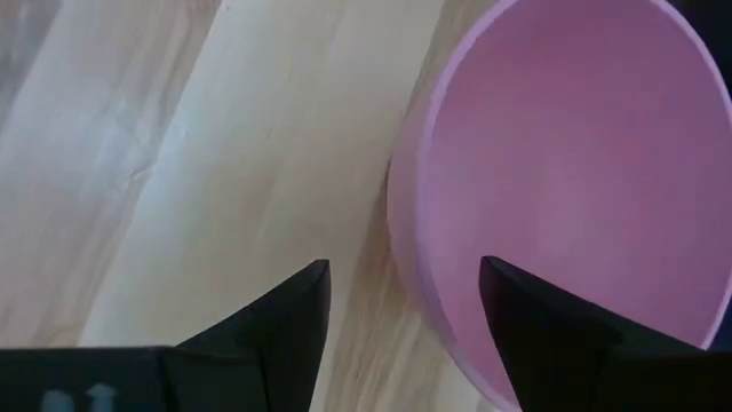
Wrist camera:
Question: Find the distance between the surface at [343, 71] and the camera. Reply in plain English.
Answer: From the lens, the surface at [343, 71] is about 160 millimeters away.

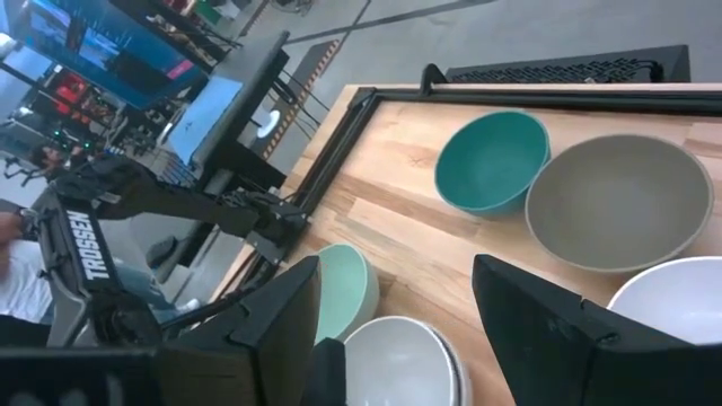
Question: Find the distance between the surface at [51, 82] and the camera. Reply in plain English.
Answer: From the lens, the surface at [51, 82] is about 3250 millimeters away.

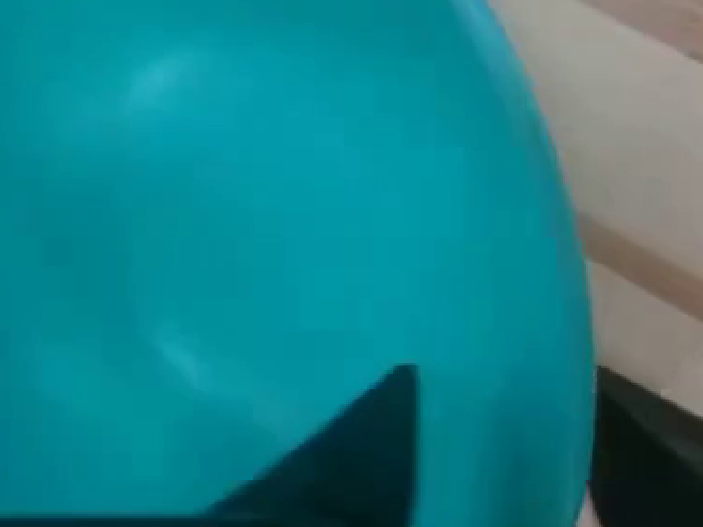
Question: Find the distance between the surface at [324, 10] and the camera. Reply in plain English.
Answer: From the lens, the surface at [324, 10] is about 124 millimeters away.

